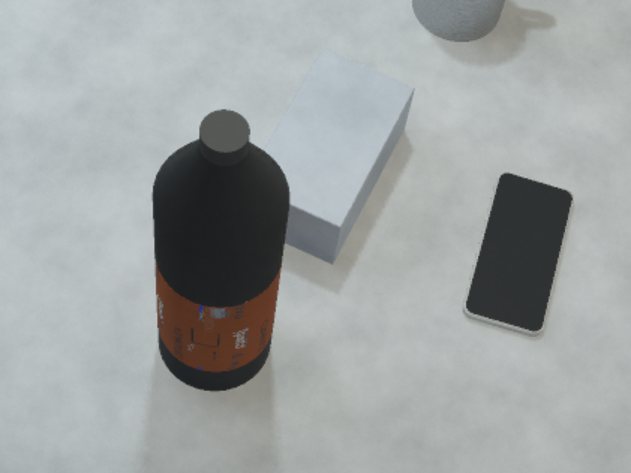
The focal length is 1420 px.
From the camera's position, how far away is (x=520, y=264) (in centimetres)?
117.5

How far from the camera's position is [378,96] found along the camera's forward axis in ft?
3.84

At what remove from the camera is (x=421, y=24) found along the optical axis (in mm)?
1291

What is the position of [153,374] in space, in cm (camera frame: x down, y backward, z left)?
(10.8, -111.3, 12.5)

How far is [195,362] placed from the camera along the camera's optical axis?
41.94 inches

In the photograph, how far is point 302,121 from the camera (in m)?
1.15

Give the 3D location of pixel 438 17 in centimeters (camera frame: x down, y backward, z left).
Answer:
(-19.5, -126.4, -10.9)

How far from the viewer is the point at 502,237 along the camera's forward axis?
1186mm

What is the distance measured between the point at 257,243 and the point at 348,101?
11.43 inches

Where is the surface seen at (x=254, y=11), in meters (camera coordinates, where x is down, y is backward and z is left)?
(-0.201, -1.282, 0.054)

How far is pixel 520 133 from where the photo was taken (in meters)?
1.25

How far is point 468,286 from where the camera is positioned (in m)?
1.16

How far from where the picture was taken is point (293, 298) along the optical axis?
1.15m

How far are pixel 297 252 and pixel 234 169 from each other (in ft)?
1.02
